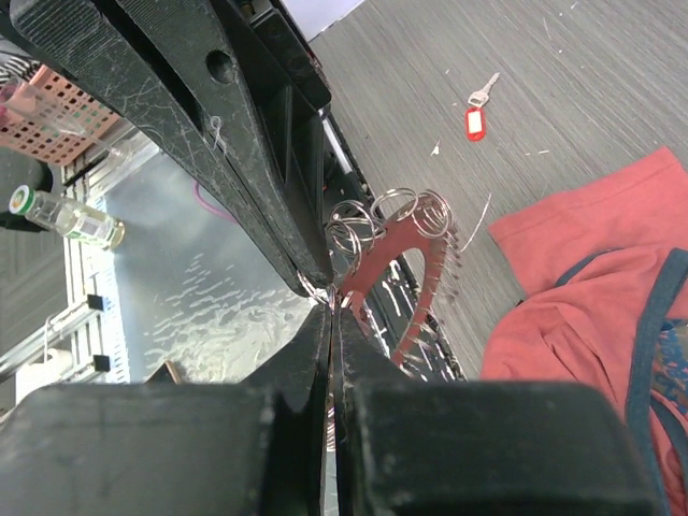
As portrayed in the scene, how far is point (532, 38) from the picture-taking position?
0.534 m

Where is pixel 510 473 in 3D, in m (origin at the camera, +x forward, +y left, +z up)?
(0.030, -0.012, -0.015)

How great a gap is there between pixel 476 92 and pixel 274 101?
0.458 meters

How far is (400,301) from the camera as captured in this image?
0.508 meters

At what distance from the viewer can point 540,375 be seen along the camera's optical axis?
0.378 meters

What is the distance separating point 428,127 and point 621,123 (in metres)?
0.219

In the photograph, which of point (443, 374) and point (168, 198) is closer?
point (443, 374)

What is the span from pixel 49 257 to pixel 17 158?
117.6 centimetres

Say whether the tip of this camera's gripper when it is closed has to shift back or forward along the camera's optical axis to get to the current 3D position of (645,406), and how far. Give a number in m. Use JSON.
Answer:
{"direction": "forward", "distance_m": 0.180}

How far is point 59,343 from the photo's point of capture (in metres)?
0.759

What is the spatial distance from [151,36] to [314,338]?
9.6cm

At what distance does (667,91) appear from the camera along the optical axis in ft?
1.468

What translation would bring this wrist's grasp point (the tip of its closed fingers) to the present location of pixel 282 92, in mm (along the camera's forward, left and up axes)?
(15, 20, 84)

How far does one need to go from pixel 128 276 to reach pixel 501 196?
61.4cm

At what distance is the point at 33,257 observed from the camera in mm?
2311

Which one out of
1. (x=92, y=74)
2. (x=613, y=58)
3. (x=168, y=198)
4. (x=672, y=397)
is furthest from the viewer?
(x=168, y=198)

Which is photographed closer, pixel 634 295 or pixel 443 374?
pixel 634 295

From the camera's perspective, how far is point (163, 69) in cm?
12.8

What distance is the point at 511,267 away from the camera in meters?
0.452

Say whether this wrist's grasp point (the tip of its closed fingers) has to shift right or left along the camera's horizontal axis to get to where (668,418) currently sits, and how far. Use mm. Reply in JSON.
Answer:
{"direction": "right", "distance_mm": 264}

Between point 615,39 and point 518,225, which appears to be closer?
point 518,225

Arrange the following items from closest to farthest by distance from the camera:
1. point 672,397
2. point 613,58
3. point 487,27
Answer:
1. point 672,397
2. point 613,58
3. point 487,27

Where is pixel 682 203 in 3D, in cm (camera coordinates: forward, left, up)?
(40.8, -33.6, 5.8)

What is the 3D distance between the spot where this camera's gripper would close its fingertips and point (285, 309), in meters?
0.432

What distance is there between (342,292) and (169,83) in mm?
90

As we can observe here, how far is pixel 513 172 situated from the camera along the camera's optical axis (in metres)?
0.494

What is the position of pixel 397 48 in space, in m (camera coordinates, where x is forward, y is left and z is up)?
(0.623, -0.088, 0.317)
